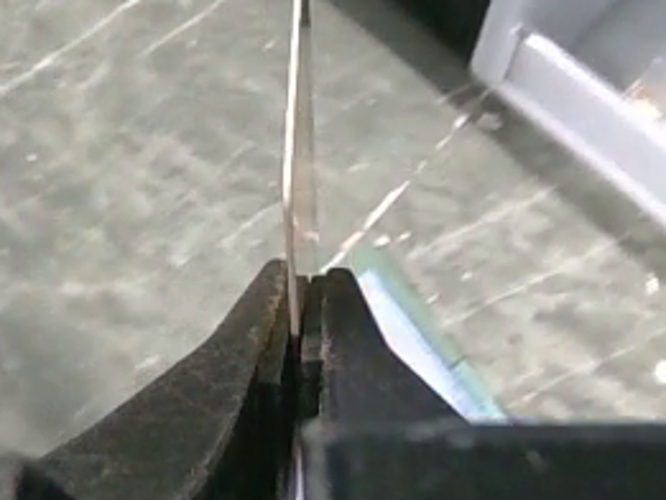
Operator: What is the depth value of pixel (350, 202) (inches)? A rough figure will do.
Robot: 15
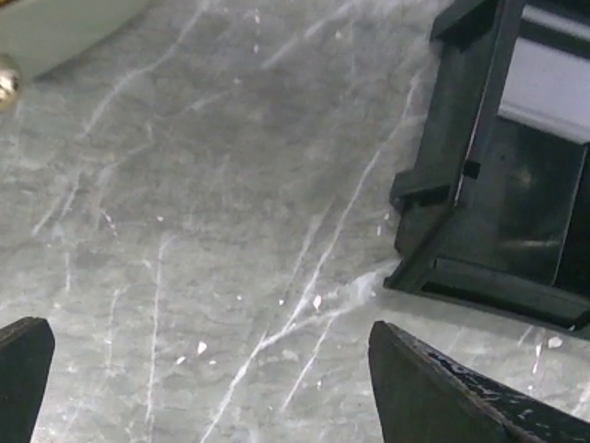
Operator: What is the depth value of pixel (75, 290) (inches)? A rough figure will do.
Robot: 11
